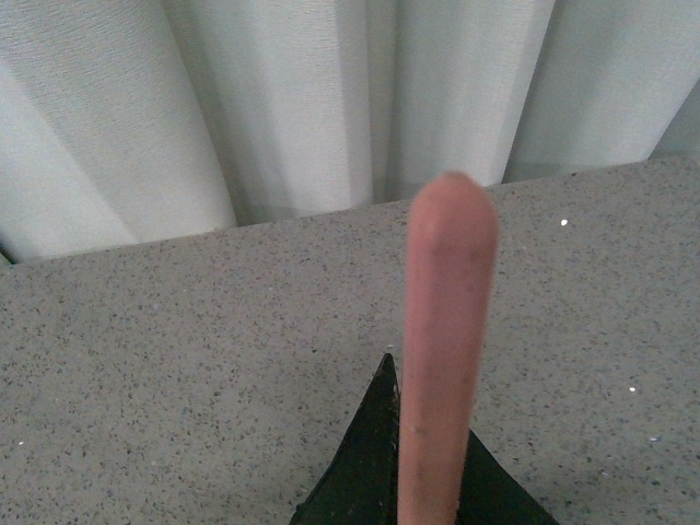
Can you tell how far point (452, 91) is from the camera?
Point (452, 91) sits about 0.294 m away.
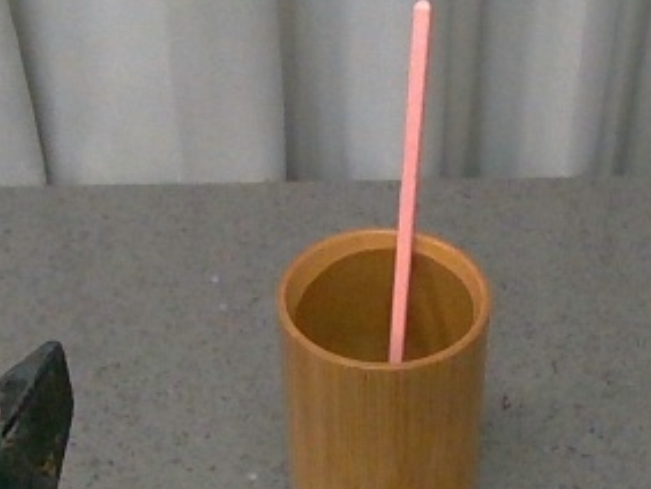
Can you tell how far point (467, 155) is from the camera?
Point (467, 155) sits about 0.686 m away.
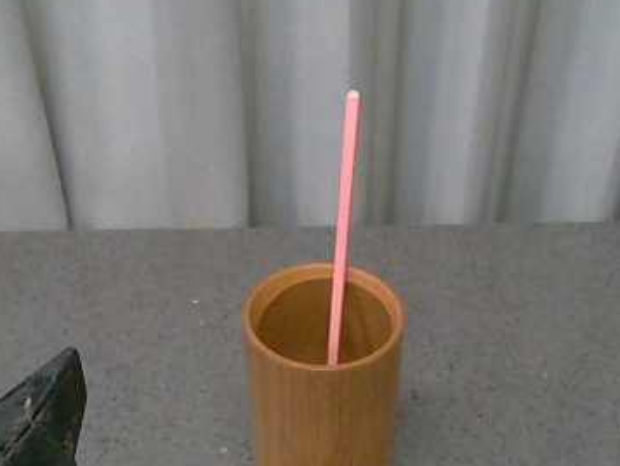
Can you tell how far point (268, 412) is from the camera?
Point (268, 412) sits about 0.342 m away.
